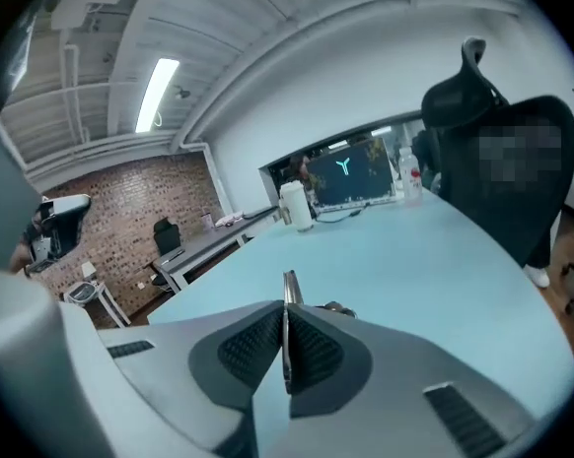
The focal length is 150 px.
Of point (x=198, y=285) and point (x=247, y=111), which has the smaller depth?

point (x=198, y=285)

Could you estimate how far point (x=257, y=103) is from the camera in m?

1.79

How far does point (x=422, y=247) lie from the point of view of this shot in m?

0.25

